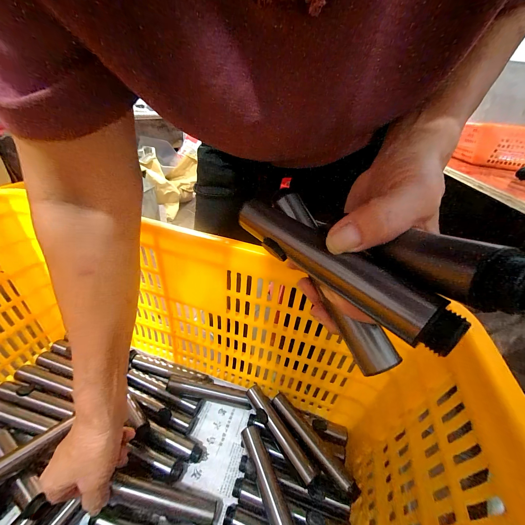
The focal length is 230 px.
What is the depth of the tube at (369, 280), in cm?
14.5
